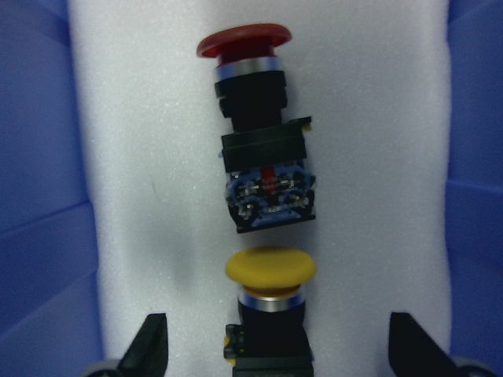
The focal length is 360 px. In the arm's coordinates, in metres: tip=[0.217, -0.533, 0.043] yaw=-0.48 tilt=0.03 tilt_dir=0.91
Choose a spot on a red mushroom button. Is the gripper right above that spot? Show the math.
Red mushroom button: at (244, 43)
Going straight down, the gripper lands at: (281, 320)
Gap right in the picture: about -0.013 m
Gap up in the picture: about 0.114 m
Picture right, in the arm's axes = (cos(yaw), sin(yaw)) = (cos(-0.48), sin(-0.48)) = (0.887, -0.462)
Picture up, in the arm's axes = (-sin(yaw), cos(yaw)) = (0.462, 0.887)
Move = gap right * picture right + gap up * picture up = -0.013 * (0.887, -0.462) + 0.114 * (0.462, 0.887) = (0.041, 0.107) m
New position = tip + move = (0.217, -0.533) + (0.041, 0.107) = (0.258, -0.426) m
Distance to move = sqrt(0.041^2 + 0.107^2) = 0.115 m
Lined up (within 0.02 m)? 0.115 >= 0.02, so no
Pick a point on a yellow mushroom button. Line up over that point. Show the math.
Yellow mushroom button: at (271, 271)
Going straight down, the gripper lands at: (281, 320)
Gap right in the picture: about -0.004 m
Gap up in the picture: about 0.024 m
Picture right, in the arm's axes = (cos(yaw), sin(yaw)) = (cos(-0.48), sin(-0.48)) = (0.887, -0.462)
Picture up, in the arm's axes = (-sin(yaw), cos(yaw)) = (0.462, 0.887)
Move = gap right * picture right + gap up * picture up = -0.004 * (0.887, -0.462) + 0.024 * (0.462, 0.887) = (0.008, 0.023) m
New position = tip + move = (0.217, -0.533) + (0.008, 0.023) = (0.225, -0.510) m
Distance to move = sqrt(0.008^2 + 0.023^2) = 0.024 m
Already lined up (within 0.02 m)? 0.024 >= 0.02, so no
